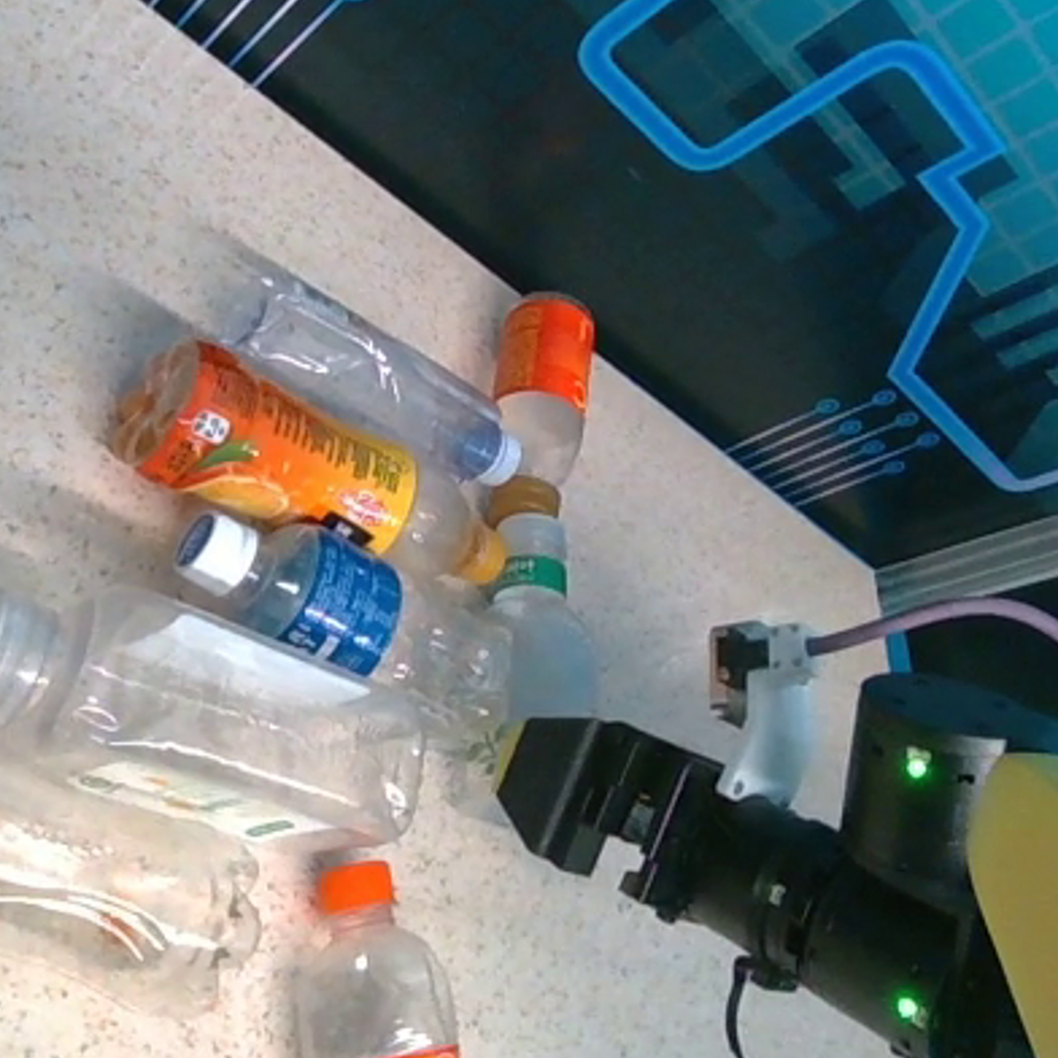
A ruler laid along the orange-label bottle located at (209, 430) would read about 132mm.
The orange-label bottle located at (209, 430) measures 54mm across.
